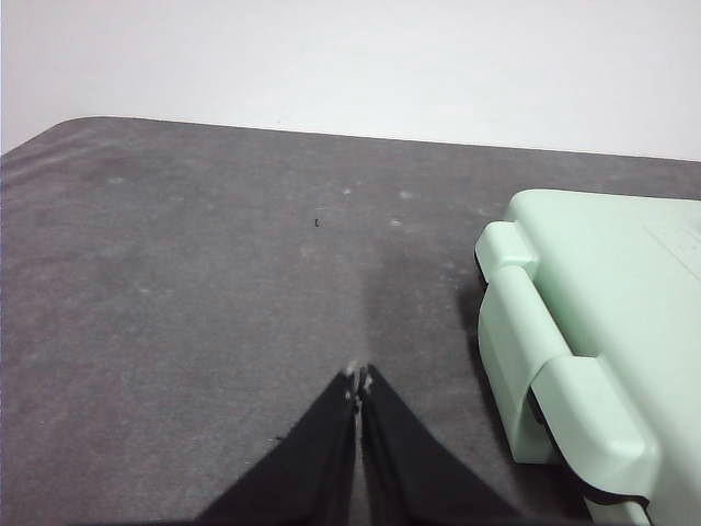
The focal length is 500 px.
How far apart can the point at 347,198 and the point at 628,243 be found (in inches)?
11.24

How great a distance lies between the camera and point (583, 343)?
0.221m

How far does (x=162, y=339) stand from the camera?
310 millimetres

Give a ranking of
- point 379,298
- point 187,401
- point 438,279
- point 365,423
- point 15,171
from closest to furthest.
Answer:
point 365,423 → point 187,401 → point 379,298 → point 438,279 → point 15,171

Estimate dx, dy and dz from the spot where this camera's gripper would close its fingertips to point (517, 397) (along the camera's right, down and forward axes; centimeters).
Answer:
(7.4, 3.4, 11.3)

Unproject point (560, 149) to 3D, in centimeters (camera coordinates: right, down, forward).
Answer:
(28.9, -16.3, 71.7)

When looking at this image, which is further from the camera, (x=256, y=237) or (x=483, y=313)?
(x=256, y=237)

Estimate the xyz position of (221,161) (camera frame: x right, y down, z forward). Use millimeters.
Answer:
(-157, -117, 571)

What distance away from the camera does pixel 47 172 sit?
50.7 centimetres

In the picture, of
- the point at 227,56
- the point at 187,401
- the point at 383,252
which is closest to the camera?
the point at 187,401

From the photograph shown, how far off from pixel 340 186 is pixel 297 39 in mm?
228

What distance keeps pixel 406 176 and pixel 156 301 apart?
32.6 cm

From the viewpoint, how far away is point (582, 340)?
22.1cm

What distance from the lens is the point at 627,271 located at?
25.2 centimetres

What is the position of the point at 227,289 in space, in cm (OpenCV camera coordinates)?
(-9.5, 1.9, 35.9)

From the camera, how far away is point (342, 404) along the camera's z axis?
9.8cm

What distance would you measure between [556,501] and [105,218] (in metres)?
0.399

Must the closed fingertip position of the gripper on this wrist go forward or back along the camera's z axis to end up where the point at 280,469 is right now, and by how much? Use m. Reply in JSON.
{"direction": "back", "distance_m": 0.046}

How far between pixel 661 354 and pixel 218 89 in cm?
60.8

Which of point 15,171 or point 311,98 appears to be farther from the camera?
point 311,98

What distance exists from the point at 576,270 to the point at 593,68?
52.6cm

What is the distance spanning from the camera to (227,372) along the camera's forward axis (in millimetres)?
290

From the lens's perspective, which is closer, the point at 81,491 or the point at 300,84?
the point at 81,491

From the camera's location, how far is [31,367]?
0.282 meters

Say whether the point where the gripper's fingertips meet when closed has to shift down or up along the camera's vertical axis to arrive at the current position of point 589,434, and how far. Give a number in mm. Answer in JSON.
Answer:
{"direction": "down", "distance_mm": 32}

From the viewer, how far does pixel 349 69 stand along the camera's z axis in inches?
25.61

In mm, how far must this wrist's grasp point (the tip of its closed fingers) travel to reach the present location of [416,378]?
183
